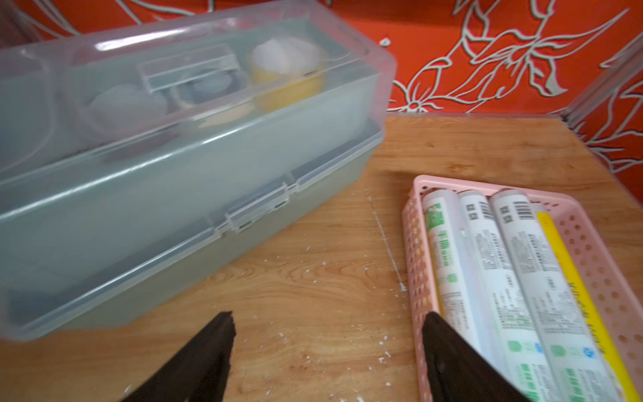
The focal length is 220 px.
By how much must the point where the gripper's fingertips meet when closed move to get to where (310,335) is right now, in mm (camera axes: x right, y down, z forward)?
(-18, 121, 197)

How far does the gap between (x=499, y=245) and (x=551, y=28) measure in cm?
50.9

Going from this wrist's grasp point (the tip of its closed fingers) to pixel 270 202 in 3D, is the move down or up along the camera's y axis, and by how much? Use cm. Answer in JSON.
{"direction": "up", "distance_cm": 4.3}

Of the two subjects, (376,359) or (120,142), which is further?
(376,359)

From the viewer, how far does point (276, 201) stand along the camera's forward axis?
25.2cm

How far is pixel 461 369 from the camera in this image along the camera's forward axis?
6.8 cm

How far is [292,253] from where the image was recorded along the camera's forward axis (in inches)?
13.57

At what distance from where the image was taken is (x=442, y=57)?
0.50 meters

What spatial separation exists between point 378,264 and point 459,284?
4.45 inches

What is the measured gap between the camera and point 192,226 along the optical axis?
0.23 metres

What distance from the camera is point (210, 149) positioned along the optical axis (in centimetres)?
18.0

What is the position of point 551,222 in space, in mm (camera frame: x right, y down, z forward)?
(338, 39, 333)

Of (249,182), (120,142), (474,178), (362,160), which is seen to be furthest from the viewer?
(474,178)

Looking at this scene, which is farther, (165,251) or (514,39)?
(514,39)

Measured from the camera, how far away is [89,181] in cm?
14.3

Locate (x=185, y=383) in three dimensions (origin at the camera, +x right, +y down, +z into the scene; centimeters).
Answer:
(-4.0, 5.1, 6.5)

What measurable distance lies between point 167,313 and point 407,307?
1.055 ft

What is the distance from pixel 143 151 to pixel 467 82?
0.67 meters

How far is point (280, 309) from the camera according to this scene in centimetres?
30.4

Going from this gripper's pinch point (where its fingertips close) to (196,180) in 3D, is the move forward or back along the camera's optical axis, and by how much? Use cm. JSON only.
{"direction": "forward", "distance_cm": 9.7}

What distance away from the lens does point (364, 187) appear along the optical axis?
0.42 meters

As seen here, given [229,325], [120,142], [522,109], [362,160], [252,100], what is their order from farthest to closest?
[522,109] > [362,160] > [252,100] > [120,142] > [229,325]

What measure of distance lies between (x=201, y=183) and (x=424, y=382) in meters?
0.31

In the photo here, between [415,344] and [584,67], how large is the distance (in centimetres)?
76.4

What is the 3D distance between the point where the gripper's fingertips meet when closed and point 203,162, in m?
0.15

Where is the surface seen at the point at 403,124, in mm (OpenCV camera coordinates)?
(188, -155, 531)

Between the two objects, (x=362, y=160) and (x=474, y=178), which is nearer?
(x=362, y=160)
